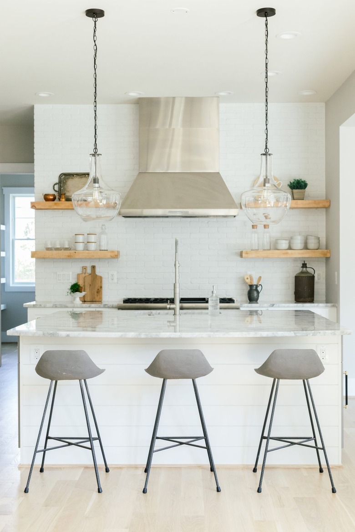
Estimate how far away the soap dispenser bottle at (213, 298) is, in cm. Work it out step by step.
Opposite edges: (213, 285), (213, 315)
Real span ≈ 24.2 cm
Span in pixels = 315 − 285 = 30 px
Focal length ≈ 520 px
Depth = focal length × real span ÷ span in pixels = 520 × 24.2 ÷ 30 = 419.5 cm
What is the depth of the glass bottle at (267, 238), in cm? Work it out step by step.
Opposite edges: (266, 224), (266, 250)
Real span ≈ 27.9 cm
Span in pixels = 250 − 224 = 26 px
Depth = focal length × real span ÷ span in pixels = 520 × 27.9 ÷ 26 = 558.0 cm
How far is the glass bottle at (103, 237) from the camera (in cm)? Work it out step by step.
Opposite edges: (103, 223), (103, 250)
Real span ≈ 28.9 cm
Span in pixels = 250 − 223 = 27 px
Depth = focal length × real span ÷ span in pixels = 520 × 28.9 ÷ 27 = 556.6 cm
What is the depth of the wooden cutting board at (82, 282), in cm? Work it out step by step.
Opposite edges: (85, 265), (82, 301)
Real span ≈ 39.2 cm
Span in pixels = √((85 − 82)² + (301 − 265)²) = 36 px
Depth = focal length × real span ÷ span in pixels = 520 × 39.2 ÷ 36 = 566.2 cm
